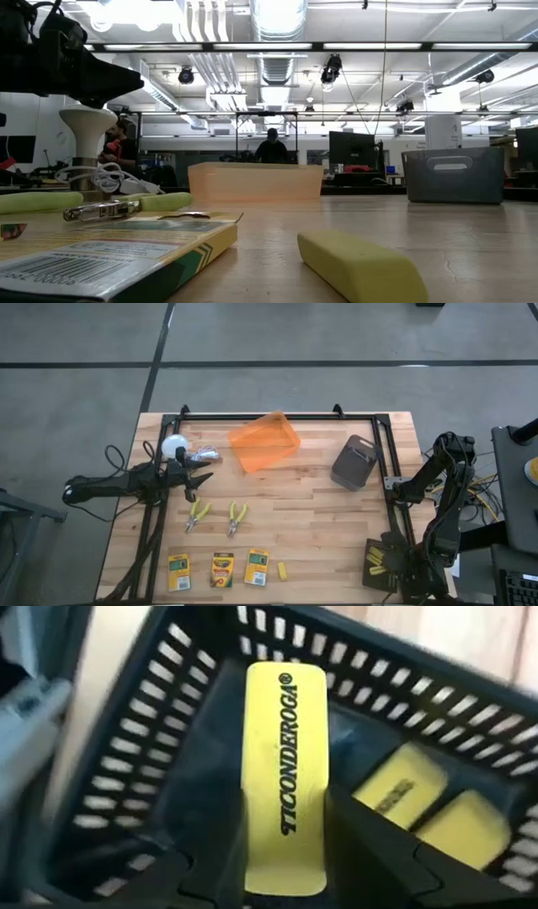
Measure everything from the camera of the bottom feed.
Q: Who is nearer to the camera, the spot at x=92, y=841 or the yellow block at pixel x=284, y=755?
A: the yellow block at pixel x=284, y=755
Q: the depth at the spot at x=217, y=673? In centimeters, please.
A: roughly 17.9 cm
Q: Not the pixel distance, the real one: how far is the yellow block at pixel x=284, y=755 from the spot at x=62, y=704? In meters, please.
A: roughly 0.125 m
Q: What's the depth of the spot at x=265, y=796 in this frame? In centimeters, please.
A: roughly 10.2 cm
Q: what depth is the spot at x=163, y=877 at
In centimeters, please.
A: roughly 6.6 cm
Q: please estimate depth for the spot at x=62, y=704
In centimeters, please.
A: roughly 18.5 cm
